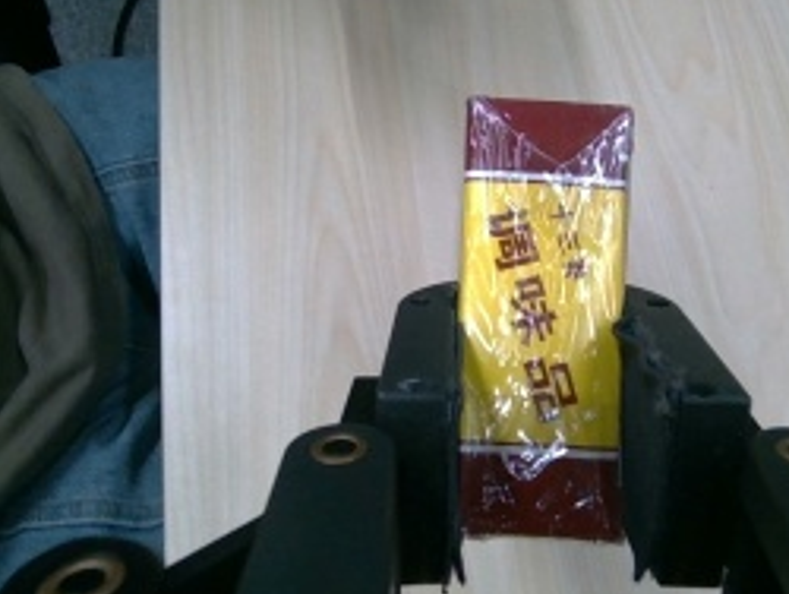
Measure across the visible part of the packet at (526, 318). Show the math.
Actual size ≈ 2.1 cm
Edges: (461, 317), (613, 320)
Apparent size = √((613 − 461)² + (320 − 317)²) = 152 px
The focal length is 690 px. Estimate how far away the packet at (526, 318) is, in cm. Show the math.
Distance = focal length × actual size / apparent size = 690 × 2.1 / 152 = 9.5 cm
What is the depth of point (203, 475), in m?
0.252
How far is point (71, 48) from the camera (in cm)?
103.9
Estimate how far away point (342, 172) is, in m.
0.297
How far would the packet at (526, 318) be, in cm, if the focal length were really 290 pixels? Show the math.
Distance = focal length × actual size / apparent size = 290 × 2.1 / 152 = 4.0 cm
